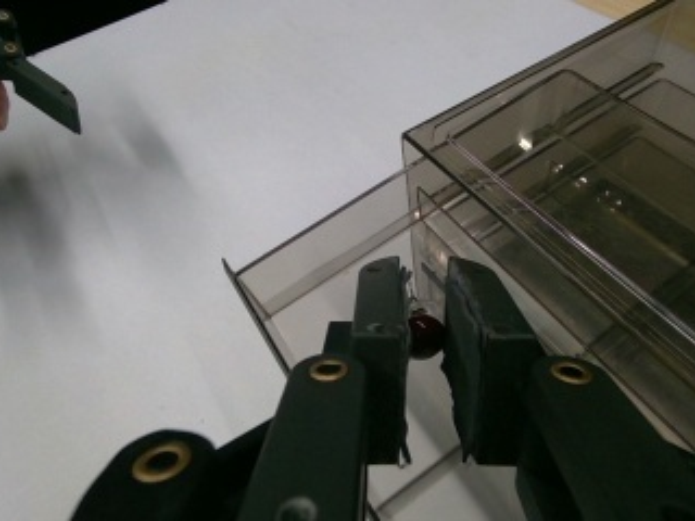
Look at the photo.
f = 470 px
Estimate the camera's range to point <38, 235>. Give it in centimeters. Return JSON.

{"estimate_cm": 30.9}

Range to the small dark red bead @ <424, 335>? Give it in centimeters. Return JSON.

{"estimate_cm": 9.5}

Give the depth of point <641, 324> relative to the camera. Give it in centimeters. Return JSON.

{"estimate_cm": 10.2}

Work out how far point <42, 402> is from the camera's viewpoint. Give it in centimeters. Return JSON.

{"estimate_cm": 24.0}

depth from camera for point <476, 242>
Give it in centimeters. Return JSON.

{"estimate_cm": 13.4}

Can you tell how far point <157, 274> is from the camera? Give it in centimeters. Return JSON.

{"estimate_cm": 27.3}

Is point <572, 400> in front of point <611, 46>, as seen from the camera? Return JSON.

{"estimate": true}

